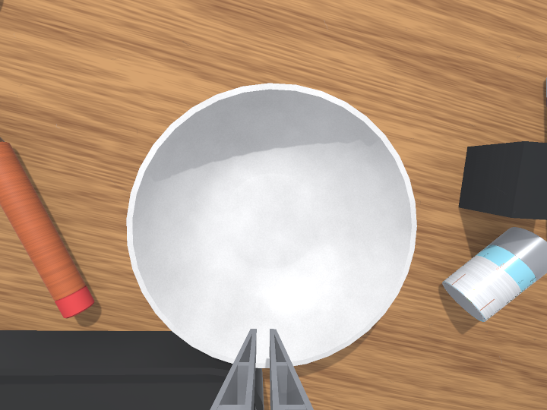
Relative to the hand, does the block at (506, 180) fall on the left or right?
right
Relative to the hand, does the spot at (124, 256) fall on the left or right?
left
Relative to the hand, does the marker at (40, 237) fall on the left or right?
left
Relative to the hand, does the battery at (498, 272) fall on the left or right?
right
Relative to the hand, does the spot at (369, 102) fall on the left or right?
right
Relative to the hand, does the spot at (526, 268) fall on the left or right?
right
